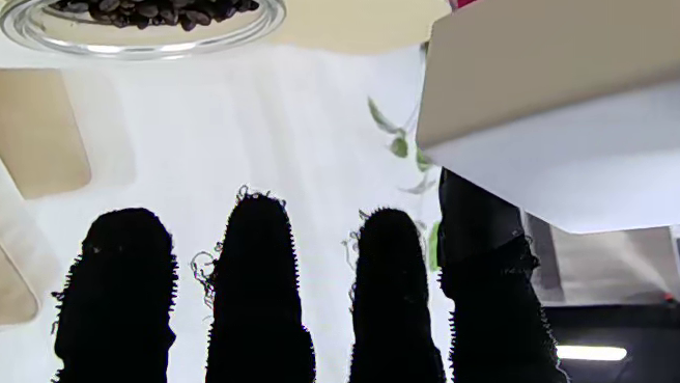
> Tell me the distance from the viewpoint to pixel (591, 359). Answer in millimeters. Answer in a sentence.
In camera coordinates, pixel (591, 359) has a depth of 3980 mm.
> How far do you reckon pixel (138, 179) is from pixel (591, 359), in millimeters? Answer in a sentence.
The segment joining pixel (138, 179) and pixel (591, 359) has a length of 4105 mm.
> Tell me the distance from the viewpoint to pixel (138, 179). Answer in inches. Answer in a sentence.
In camera coordinates, pixel (138, 179) has a depth of 23.2 in.
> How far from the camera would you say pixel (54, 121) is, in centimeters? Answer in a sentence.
The z-distance from the camera to pixel (54, 121) is 53.6 cm.
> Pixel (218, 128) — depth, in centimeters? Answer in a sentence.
Pixel (218, 128) appears at a camera distance of 68.5 cm.
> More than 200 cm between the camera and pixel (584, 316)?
Yes
